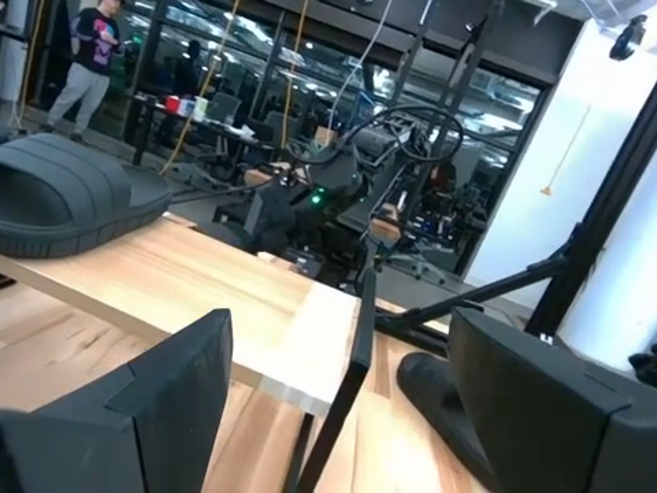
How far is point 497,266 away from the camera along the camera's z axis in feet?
16.241

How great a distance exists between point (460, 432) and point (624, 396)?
1.698ft

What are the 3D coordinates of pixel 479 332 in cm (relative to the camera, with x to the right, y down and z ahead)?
(3.0, 1.7, 9.1)

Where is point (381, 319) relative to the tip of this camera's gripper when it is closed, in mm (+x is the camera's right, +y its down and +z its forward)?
(91, 113, 702)

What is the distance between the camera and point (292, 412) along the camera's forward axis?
48.0cm

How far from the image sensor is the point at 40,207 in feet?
0.912

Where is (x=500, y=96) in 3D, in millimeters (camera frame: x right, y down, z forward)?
(1870, -1640, 4964)

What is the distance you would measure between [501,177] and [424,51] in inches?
63.68

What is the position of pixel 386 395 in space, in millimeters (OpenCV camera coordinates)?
(77, 199, 598)

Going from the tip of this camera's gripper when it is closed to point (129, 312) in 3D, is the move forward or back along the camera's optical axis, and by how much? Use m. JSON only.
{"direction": "forward", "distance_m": 0.149}

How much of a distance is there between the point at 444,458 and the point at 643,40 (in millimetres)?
4949

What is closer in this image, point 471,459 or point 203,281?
point 203,281

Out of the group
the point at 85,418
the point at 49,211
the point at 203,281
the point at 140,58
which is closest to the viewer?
the point at 85,418

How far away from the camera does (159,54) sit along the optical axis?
4584mm

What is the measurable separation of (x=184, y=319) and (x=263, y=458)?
19.4 centimetres

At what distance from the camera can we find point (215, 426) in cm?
9.1

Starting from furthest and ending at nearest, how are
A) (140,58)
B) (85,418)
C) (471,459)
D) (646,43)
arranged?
(140,58)
(646,43)
(471,459)
(85,418)

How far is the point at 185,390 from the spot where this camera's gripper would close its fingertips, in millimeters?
46

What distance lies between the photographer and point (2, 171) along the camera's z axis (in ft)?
0.912

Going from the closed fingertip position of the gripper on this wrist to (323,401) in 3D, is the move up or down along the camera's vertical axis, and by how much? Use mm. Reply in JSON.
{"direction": "down", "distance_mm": 69}

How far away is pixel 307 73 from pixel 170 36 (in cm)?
148.7

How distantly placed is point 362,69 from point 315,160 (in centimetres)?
459.6

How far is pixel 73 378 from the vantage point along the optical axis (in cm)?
39.4

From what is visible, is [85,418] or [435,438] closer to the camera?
[85,418]

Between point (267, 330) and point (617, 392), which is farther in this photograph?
point (267, 330)

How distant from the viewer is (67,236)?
279 millimetres

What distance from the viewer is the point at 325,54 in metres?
4.754
